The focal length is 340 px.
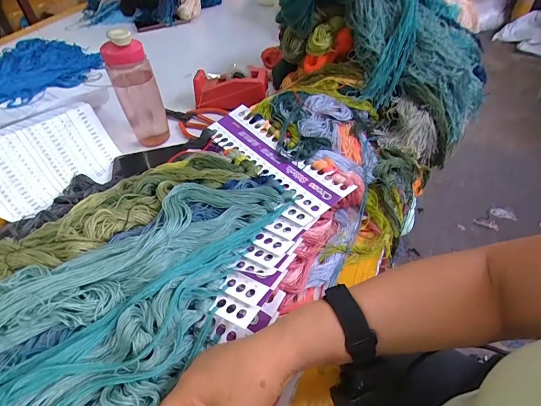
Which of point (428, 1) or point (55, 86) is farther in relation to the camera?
point (55, 86)

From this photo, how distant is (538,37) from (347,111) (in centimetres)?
238.4

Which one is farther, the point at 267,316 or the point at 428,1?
the point at 428,1

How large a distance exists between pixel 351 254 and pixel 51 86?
0.81 metres

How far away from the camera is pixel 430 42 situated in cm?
59.1

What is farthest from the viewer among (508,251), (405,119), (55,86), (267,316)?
(55,86)

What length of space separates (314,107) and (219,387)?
42.8 centimetres

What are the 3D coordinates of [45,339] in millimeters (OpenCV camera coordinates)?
(-210, 128, 314)

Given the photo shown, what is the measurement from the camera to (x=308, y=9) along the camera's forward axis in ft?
1.93

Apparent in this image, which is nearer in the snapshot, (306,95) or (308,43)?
(306,95)

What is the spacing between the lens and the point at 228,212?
0.41 m

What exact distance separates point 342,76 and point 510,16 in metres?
2.37

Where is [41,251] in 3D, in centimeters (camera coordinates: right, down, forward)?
(-25.1, 5.3, 36.8)

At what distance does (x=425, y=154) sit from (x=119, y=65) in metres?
0.54

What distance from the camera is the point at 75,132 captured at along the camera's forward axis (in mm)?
568

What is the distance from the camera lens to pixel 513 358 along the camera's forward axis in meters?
0.24

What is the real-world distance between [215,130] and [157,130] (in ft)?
0.50

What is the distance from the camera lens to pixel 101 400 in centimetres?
27.8

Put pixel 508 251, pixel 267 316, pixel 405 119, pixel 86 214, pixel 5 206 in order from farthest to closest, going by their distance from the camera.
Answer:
pixel 405 119 → pixel 5 206 → pixel 86 214 → pixel 267 316 → pixel 508 251

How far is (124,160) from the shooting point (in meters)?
0.60

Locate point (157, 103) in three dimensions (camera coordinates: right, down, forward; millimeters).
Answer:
(-202, -177, 599)

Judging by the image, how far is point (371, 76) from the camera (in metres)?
0.59

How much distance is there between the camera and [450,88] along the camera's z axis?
589 millimetres
